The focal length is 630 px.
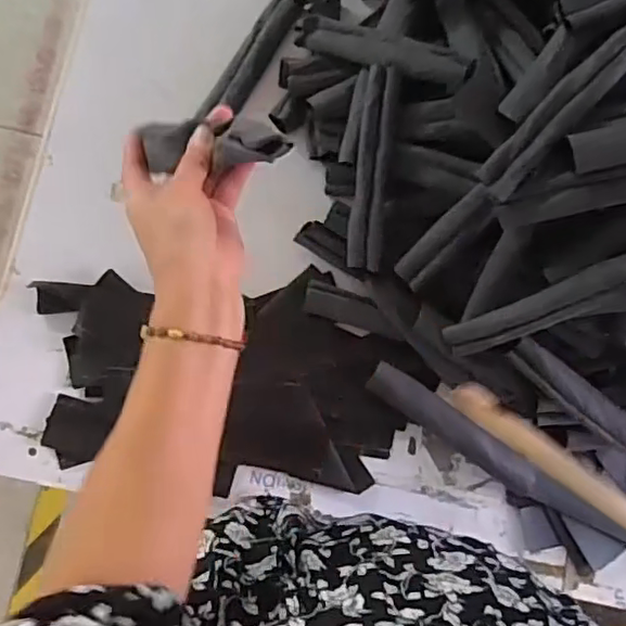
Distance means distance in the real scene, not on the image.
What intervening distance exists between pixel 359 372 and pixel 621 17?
0.38m

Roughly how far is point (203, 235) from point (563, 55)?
1.074 ft

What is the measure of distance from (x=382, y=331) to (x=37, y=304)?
347 mm

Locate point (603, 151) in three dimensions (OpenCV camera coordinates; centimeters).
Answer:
(21.9, -12.2, 47.5)

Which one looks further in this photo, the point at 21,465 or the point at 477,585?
the point at 21,465

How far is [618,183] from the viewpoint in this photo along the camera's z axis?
1.622 feet

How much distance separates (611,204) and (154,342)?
373 mm

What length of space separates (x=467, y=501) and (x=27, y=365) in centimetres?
46.6

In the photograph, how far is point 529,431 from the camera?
0.32m

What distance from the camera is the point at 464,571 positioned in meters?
0.41

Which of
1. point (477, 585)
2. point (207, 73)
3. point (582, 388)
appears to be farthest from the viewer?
point (207, 73)

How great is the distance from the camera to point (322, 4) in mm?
677

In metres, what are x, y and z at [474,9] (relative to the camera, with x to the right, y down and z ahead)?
(0.160, -0.301, 0.624)

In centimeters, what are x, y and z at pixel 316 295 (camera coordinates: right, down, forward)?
(0.3, -1.7, 63.1)

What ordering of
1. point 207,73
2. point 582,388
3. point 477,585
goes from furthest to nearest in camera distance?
point 207,73
point 582,388
point 477,585

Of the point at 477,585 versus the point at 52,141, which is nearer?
the point at 477,585

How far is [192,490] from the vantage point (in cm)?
39.5

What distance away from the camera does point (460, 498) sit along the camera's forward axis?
0.66 m

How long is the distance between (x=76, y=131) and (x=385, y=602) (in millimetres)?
544

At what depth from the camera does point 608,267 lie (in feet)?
1.67

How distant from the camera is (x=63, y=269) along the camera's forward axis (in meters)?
0.65

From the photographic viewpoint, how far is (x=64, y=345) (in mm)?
634

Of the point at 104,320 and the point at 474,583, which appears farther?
the point at 104,320
